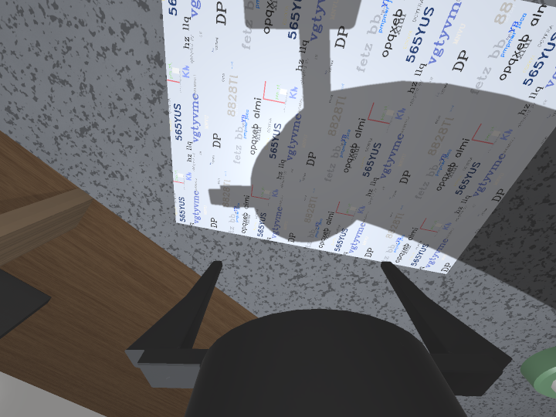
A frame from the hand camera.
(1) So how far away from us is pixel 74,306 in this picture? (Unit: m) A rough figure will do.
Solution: Close to 1.73 m.
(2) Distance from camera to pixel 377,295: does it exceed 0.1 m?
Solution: yep
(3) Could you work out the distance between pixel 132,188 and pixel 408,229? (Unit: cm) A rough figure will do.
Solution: It's about 28 cm.
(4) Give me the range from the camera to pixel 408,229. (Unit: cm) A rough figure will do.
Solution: Roughly 19 cm from the viewpoint.
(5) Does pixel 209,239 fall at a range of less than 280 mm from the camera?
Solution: yep
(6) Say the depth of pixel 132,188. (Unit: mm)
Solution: About 197 mm from the camera.
